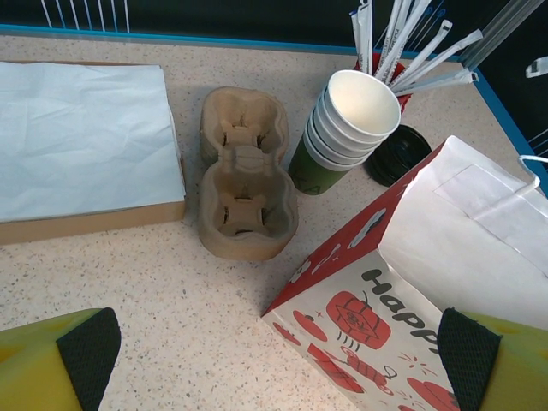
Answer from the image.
The distance between the camera and the brown cardboard box at pixel [29, 230] comes out to 334 mm.
The distance from the fingertips to the white sheet at pixel [88, 143] is 355 mm.
The side-to-side move that centers the gripper on the brown cardboard box at pixel [29, 230] is 253 mm to the left.
